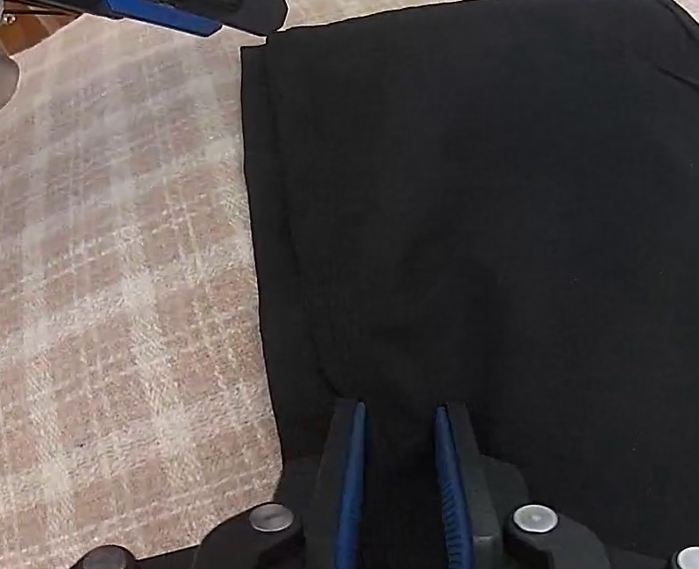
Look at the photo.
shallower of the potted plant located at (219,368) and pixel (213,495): no potted plant visible
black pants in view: yes
